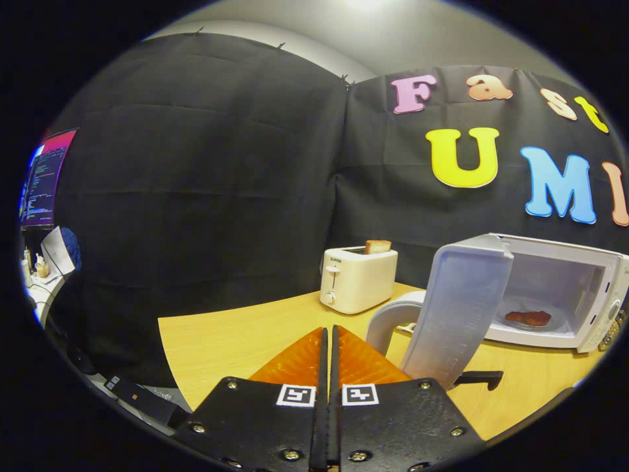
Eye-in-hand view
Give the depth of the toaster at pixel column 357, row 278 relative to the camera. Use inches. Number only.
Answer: 18.4
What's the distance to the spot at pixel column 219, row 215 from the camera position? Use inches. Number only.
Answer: 28.8
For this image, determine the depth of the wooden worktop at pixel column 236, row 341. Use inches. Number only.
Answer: 13.2
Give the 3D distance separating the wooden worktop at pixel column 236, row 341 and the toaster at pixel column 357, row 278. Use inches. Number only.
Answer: 11.8
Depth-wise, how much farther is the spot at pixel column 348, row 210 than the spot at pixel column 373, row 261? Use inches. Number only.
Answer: 18.5
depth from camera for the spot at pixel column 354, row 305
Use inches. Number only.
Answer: 18.4
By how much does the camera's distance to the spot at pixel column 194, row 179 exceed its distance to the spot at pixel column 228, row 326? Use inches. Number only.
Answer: 10.5
